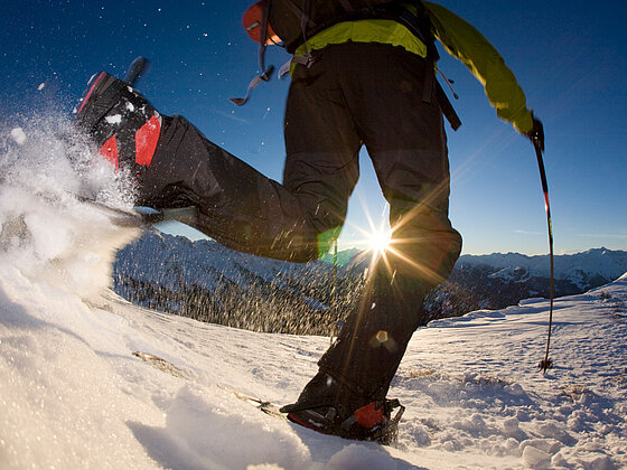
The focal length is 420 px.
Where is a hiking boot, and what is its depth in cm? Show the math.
Position in the image: (344, 412)
Edges: (283, 406), (396, 424)
Size in pixels = sqrt((396 - 283)^2 + (424 - 406)^2) = 114 px
True size: about 30.0 cm
Depth = focal length * true size / size in pixels = 420 * 30.0 / 114 = 110.5 cm
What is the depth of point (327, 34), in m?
1.287
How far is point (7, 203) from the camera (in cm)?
107.0
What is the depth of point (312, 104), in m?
1.368
